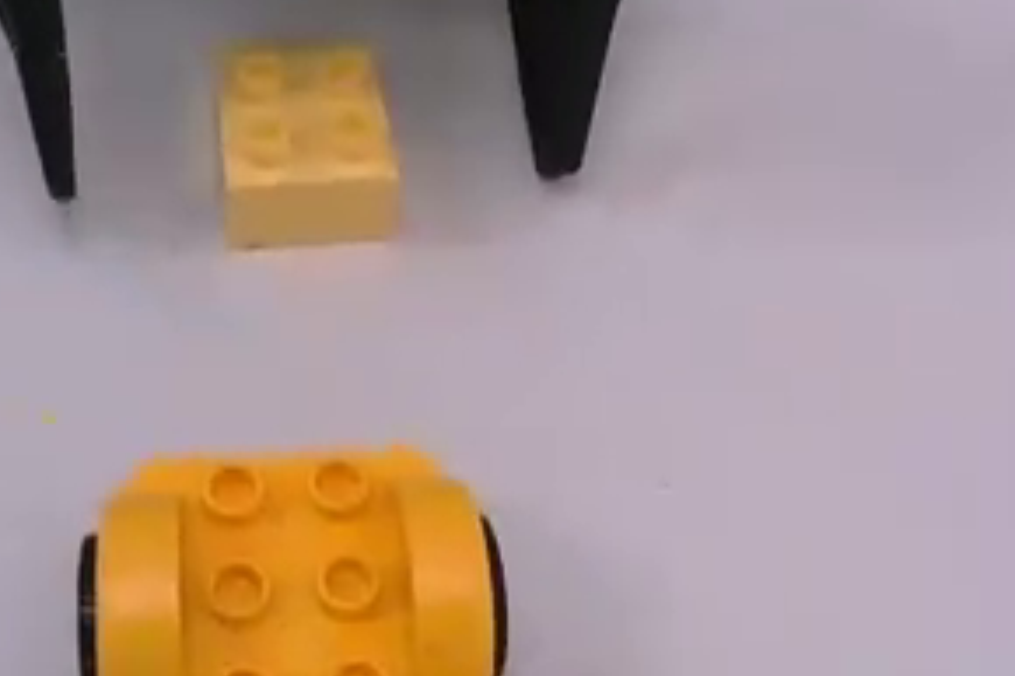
I'd like to know the width of the light yellow block seen at [309, 166]. Roughly is fine. Tell me briefly.
About 32 mm, judging by the image.
Give me the depth of the light yellow block seen at [309, 166]. Roughly is fine. Tell me briefly.
Maybe 253 mm.
